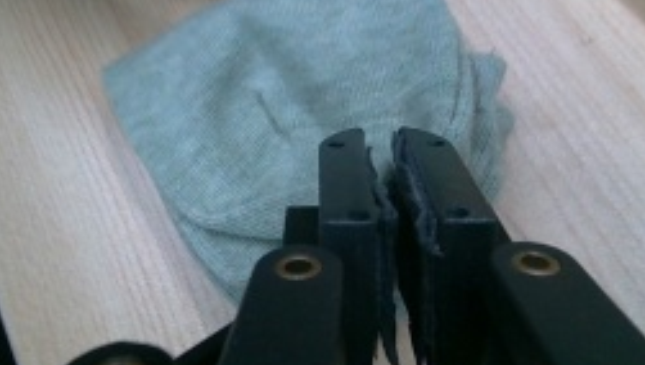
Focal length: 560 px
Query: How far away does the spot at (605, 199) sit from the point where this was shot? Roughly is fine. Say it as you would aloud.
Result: Five inches.
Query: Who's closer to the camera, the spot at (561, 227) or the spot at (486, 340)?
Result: The spot at (486, 340).
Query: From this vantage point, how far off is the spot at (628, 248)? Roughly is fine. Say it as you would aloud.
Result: Five inches.
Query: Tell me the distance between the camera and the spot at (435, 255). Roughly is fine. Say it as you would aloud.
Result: Three inches.
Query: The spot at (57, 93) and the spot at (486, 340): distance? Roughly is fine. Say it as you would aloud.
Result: Five inches.
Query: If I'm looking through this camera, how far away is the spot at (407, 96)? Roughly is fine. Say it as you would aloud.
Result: Four inches.
